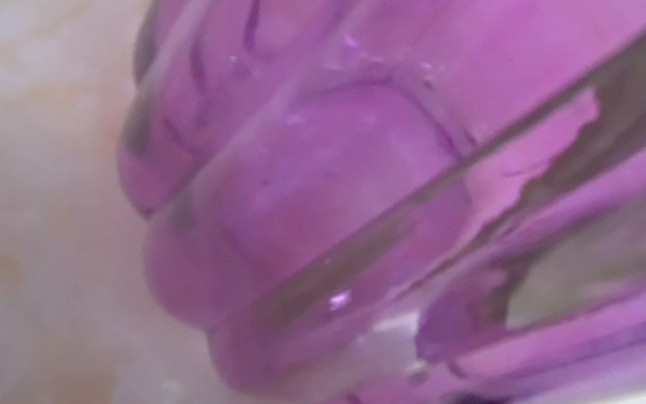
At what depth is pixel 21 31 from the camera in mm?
126

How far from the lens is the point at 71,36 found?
129 mm

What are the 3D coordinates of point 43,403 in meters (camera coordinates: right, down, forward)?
(-0.047, 0.032, 0.113)

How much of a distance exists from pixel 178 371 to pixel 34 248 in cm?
3.4

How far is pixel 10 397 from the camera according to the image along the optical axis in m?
0.11

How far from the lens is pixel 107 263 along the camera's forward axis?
0.12 metres

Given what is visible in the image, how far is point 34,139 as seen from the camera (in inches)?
4.81

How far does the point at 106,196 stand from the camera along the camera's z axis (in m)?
0.12

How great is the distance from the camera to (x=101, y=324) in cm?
11.8

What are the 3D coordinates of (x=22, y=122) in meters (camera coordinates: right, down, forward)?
(-0.057, -0.016, 0.122)

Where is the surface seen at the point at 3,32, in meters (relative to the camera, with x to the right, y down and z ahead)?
(-0.063, -0.033, 0.125)

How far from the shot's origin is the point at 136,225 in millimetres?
124

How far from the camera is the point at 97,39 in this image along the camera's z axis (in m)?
0.13
